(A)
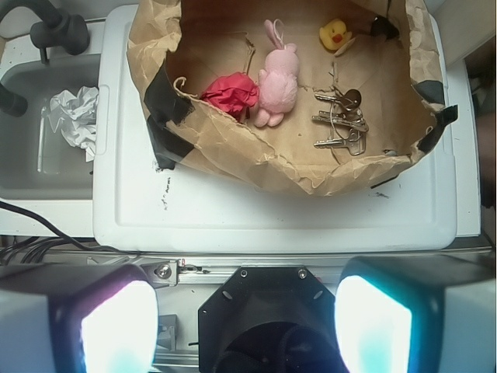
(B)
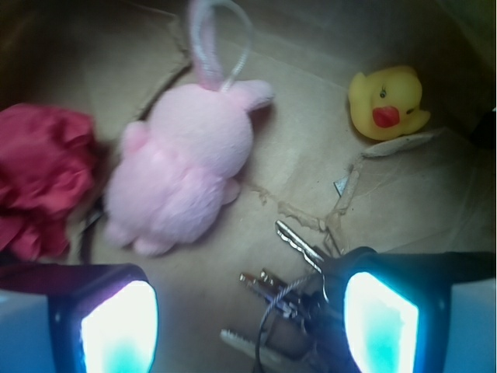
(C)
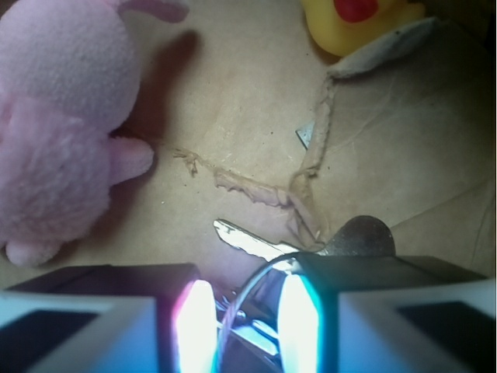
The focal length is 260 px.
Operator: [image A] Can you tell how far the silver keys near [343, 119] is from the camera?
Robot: 281 mm
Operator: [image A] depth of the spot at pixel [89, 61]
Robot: 319 mm
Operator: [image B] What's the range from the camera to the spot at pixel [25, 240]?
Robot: 92 mm
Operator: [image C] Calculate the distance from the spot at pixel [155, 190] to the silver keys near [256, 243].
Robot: 36 mm
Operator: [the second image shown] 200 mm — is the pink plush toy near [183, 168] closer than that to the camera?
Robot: Yes
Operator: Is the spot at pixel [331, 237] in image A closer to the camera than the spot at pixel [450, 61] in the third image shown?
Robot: No
